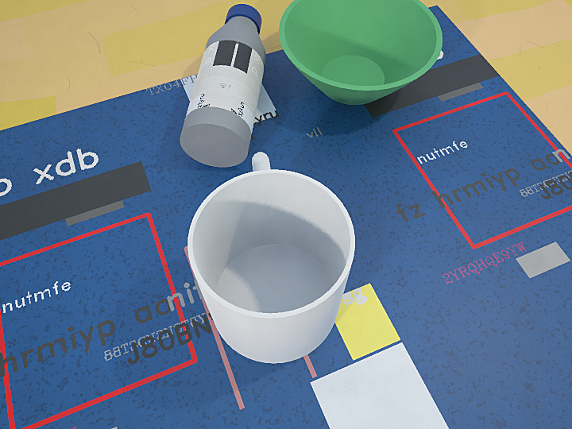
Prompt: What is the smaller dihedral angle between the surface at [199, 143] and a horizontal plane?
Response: Approximately 90°.

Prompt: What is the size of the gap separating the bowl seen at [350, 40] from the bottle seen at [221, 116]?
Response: Approximately 1.8 centimeters.

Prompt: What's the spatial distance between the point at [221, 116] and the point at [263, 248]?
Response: Approximately 9.3 centimeters.

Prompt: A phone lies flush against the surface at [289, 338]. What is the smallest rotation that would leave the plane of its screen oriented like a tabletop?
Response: Approximately 90°.

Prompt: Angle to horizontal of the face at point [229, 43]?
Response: Approximately 1°.

